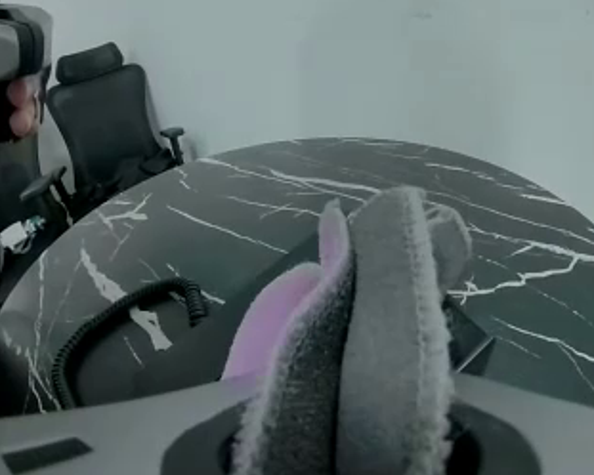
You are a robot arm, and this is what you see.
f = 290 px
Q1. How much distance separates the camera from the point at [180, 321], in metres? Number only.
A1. 0.261

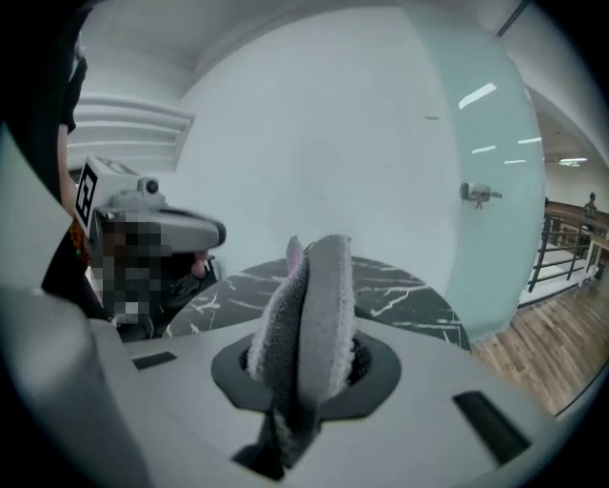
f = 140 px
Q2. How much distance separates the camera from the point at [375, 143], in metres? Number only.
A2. 0.638

